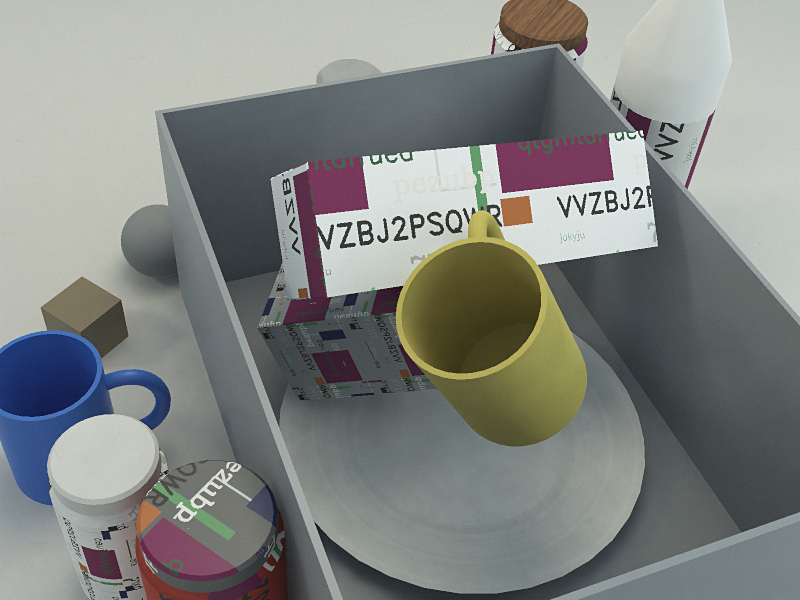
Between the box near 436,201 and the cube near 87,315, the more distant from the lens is the cube.
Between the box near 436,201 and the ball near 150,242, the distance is 27.5 cm.
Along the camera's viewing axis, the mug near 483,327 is 57.9 cm out.
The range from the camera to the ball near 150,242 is 74.2 cm.
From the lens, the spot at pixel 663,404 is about 70.8 cm away.
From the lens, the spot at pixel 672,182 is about 63.6 cm away.
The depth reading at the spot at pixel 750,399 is 61.0 cm.
